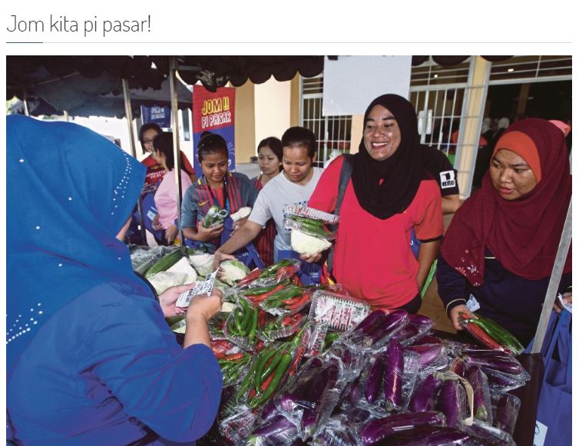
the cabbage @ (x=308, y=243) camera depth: 1.5 m.
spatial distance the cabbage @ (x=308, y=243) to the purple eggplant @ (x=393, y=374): 0.6 m.
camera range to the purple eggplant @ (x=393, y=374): 0.9 m.
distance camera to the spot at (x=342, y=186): 1.6 m.
